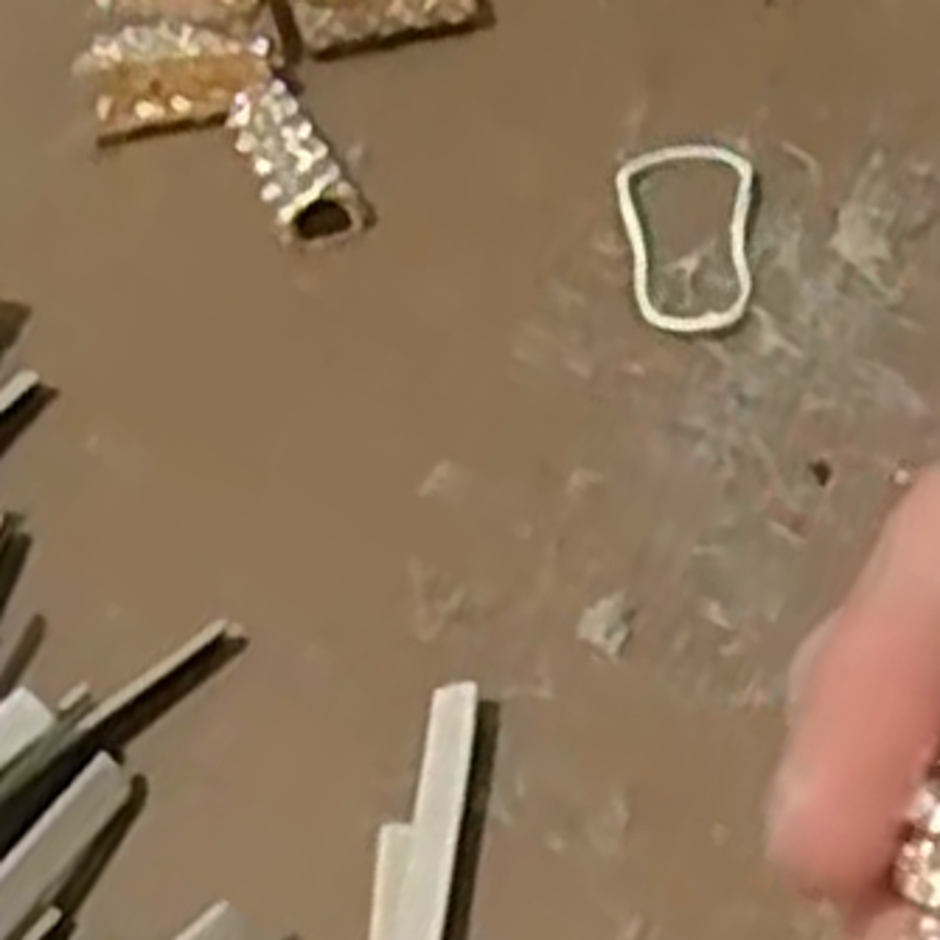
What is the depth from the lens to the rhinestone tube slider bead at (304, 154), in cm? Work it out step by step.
Edges: (251, 86), (333, 237)
Actual size parallel to the image plane: about 3.2 cm
Apparent size = sqrt((333 - 251)^2 + (237 - 86)^2) = 172 px
Focal length: about 2010 px
Distance = focal length * actual size / apparent size = 2010 * 3.2 / 172 = 37.4 cm
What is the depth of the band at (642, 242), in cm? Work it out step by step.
Edges: (686, 143), (686, 335)
Actual size parallel to the image plane: about 3.5 cm
Apparent size = 335 - 143 = 192 px
Distance = focal length * actual size / apparent size = 2010 * 3.5 / 192 = 36.6 cm
